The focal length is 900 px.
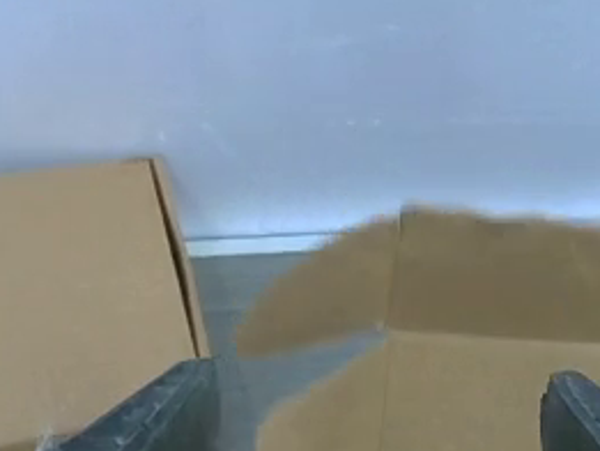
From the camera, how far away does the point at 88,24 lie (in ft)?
1.63

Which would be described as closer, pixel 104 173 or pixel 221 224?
pixel 104 173

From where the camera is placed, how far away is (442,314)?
293 millimetres

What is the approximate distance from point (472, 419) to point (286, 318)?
0.08m

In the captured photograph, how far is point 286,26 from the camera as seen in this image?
1.682 feet

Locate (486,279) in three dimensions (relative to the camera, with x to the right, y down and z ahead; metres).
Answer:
(0.059, 0.017, 0.281)

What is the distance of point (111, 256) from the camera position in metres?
0.51

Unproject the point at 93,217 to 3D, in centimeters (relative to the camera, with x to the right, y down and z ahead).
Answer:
(-11.6, -0.4, 52.3)

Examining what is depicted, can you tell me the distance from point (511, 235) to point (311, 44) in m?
0.28

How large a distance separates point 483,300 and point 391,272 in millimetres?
33

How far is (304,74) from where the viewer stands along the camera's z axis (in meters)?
0.54

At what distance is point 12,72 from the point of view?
514 millimetres

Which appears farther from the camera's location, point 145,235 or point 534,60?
point 534,60

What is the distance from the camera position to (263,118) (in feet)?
1.83

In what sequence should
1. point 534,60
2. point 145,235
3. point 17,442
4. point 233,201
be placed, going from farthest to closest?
point 233,201 → point 534,60 → point 145,235 → point 17,442

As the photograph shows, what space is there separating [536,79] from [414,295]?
0.32 meters

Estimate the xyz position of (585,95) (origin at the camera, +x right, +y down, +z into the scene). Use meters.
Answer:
(0.186, -0.085, 0.577)

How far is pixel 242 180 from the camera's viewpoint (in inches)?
23.33

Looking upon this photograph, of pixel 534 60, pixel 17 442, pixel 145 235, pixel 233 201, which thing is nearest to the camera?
pixel 17 442

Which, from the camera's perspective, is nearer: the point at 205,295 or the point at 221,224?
the point at 205,295

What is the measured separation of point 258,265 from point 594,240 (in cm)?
34.2

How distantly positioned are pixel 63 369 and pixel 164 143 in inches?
6.51

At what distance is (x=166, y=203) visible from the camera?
1.757 feet
